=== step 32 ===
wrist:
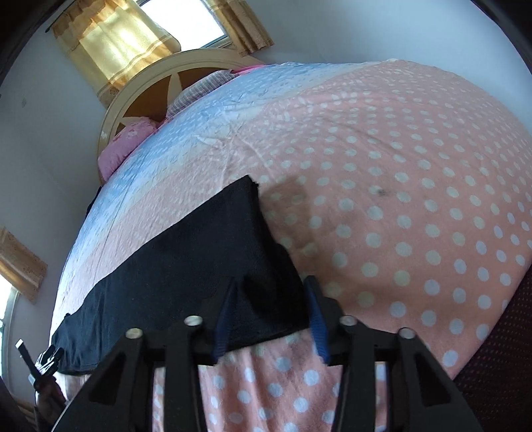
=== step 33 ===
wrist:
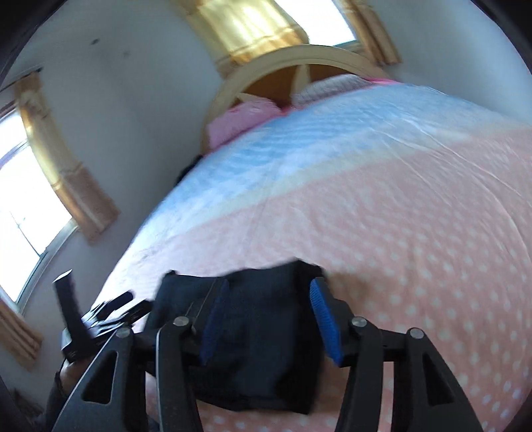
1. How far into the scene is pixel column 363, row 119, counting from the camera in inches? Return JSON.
{"estimate_in": 21.8}
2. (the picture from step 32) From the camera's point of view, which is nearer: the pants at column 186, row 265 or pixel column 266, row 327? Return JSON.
{"estimate": "pixel column 266, row 327"}
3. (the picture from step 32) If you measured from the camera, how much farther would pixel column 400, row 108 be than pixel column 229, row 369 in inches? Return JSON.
{"estimate_in": 2.0}
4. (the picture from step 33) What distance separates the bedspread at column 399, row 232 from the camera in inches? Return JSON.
{"estimate_in": 7.8}
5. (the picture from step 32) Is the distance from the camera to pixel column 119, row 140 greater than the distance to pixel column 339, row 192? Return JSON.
{"estimate": true}
